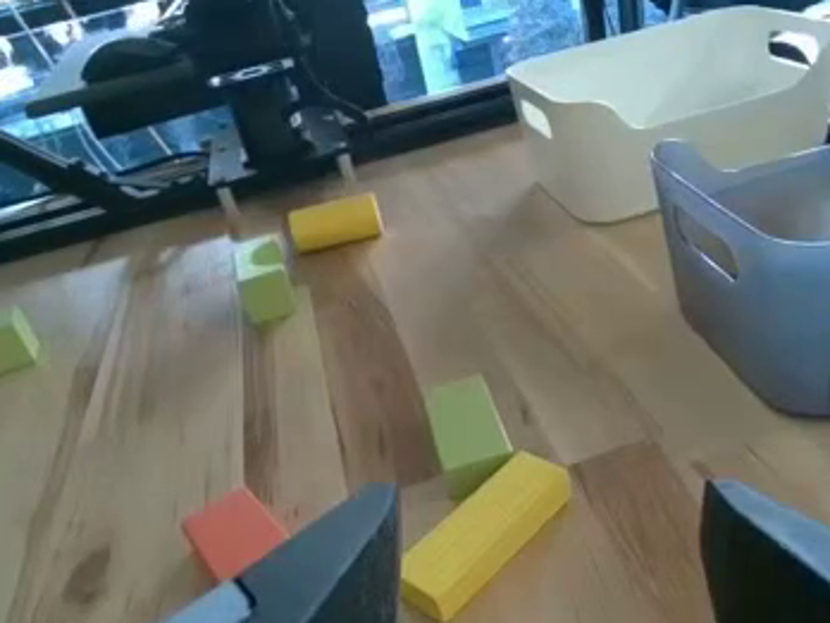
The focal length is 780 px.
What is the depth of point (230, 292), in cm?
52.6
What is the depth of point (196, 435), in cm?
38.8
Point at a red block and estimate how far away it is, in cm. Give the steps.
Pixel: (237, 533)
Endpoints: (199, 556), (266, 509)
Apparent size = sqrt((266 - 199)^2 + (556 - 509)^2) = 82 px
Actual size: about 3.0 cm
Distance = focal length * actual size / apparent size = 780 * 3.0 / 82 = 28.5 cm
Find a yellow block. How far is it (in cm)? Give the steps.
Pixel: (497, 521)
Endpoints: (410, 604), (550, 464)
Apparent size = sqrt((550 - 410)^2 + (604 - 464)^2) = 198 px
Actual size: about 7.5 cm
Distance = focal length * actual size / apparent size = 780 * 7.5 / 198 = 29.5 cm
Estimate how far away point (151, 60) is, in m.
1.028
